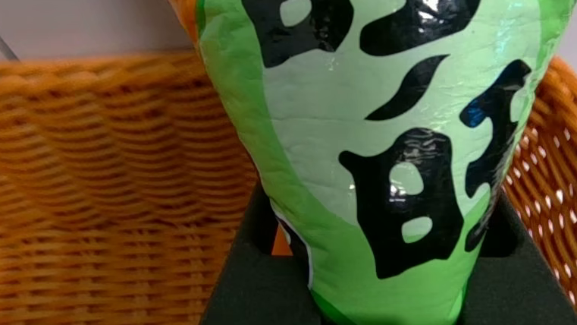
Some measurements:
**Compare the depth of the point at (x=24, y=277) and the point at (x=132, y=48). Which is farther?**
point at (x=24, y=277)

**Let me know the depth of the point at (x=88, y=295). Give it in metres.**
0.221

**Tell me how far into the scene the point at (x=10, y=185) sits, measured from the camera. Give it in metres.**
0.209

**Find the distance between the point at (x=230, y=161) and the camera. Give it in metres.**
0.204

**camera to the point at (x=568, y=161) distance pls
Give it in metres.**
0.166

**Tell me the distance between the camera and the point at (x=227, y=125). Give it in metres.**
0.188

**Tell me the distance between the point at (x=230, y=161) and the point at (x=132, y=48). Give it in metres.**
0.058

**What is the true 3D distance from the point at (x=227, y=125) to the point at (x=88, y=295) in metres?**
0.100

